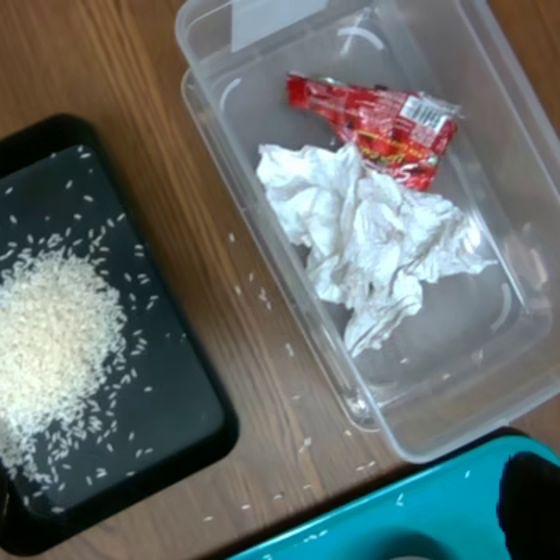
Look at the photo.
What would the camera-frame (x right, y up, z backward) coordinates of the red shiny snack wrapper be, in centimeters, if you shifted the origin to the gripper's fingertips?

[11.1, 15.6, -29.6]

